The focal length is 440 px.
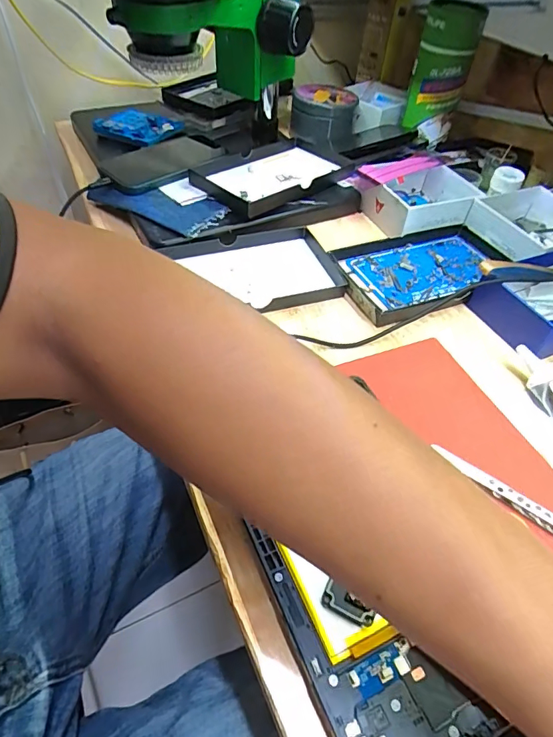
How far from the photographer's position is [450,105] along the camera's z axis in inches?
23.86

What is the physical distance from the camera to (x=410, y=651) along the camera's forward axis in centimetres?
21.8

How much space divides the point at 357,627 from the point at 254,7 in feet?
1.784

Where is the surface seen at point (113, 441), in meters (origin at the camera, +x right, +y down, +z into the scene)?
(-0.189, 0.085, 0.508)

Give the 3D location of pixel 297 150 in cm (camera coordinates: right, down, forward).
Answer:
(2.7, -27.8, 55.7)

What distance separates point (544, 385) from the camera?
332 millimetres

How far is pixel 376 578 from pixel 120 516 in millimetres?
375

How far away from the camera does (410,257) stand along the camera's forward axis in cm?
45.5

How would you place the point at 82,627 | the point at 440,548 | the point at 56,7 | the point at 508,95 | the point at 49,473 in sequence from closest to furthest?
the point at 440,548 → the point at 82,627 → the point at 49,473 → the point at 508,95 → the point at 56,7

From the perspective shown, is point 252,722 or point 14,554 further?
point 14,554

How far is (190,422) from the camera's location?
0.140m

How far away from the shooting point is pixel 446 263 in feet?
1.483

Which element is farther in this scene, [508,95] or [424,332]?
[508,95]

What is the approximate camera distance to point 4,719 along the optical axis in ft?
1.020

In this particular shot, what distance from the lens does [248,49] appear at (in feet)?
1.566

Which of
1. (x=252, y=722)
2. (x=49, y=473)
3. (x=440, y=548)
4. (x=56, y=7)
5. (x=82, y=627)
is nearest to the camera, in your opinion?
(x=440, y=548)

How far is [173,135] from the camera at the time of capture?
0.566m

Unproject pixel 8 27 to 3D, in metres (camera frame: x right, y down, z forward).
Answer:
(-0.540, -0.687, 0.882)

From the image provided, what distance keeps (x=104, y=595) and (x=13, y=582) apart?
7.8cm

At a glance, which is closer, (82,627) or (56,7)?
(82,627)

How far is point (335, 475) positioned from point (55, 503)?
406 millimetres

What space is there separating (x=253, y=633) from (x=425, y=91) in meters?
0.666

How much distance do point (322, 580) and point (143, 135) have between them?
565mm
